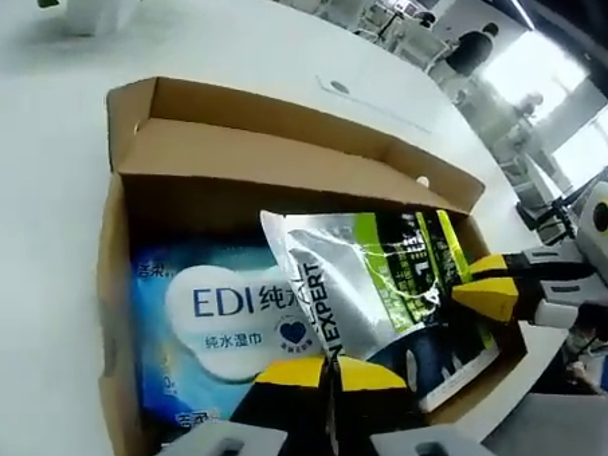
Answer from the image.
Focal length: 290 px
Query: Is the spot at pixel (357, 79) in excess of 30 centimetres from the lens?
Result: yes
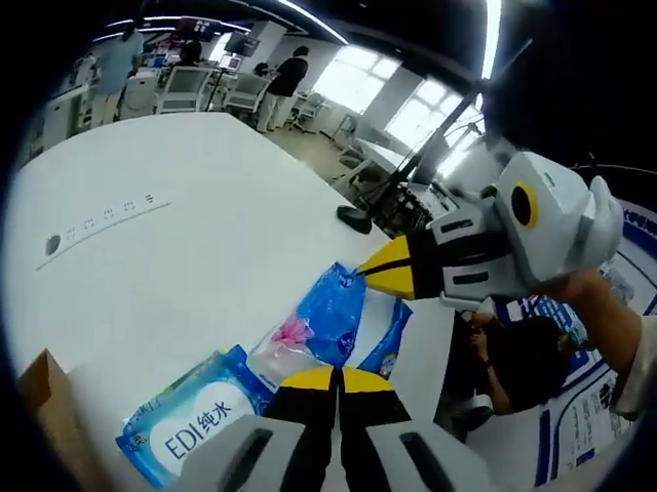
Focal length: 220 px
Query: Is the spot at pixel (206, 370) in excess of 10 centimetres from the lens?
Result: yes
